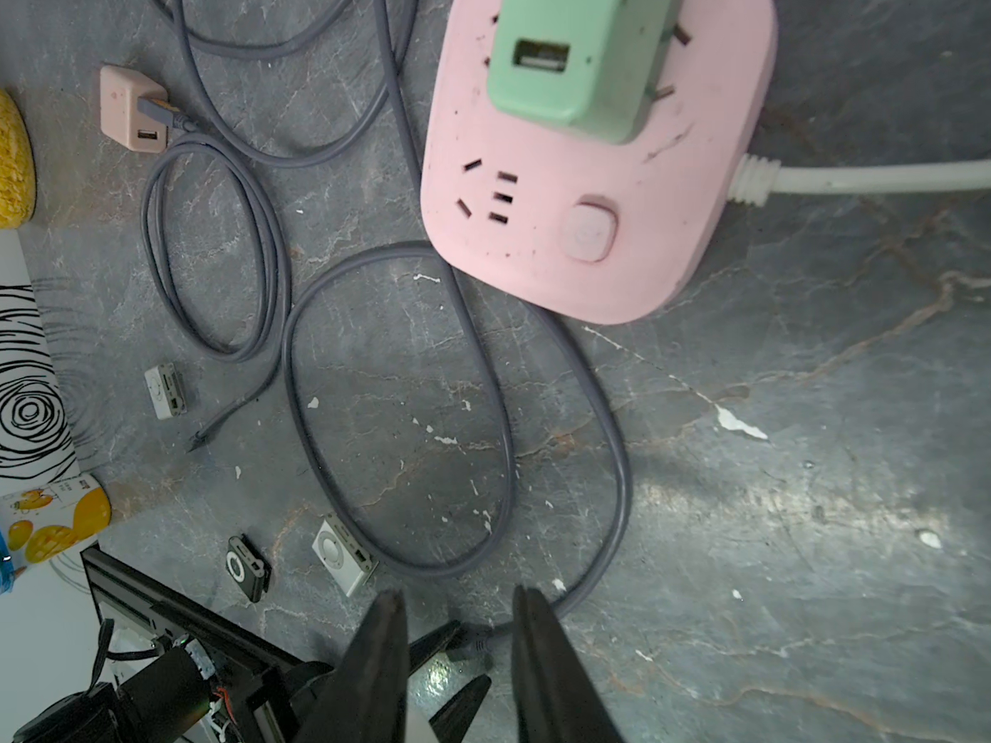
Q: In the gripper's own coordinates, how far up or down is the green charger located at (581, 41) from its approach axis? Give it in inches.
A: 3.7 inches up
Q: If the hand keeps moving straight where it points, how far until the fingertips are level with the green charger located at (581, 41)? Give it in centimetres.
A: Approximately 4.5 centimetres
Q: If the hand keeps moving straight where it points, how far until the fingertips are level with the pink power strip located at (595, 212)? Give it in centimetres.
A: Approximately 7.8 centimetres
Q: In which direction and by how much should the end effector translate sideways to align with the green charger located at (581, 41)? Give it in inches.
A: 0.9 inches to the right
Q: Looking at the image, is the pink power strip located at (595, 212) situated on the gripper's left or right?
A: Right
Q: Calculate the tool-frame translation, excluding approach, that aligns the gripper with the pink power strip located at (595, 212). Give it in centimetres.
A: 3.8 centimetres to the right and 5.7 centimetres up
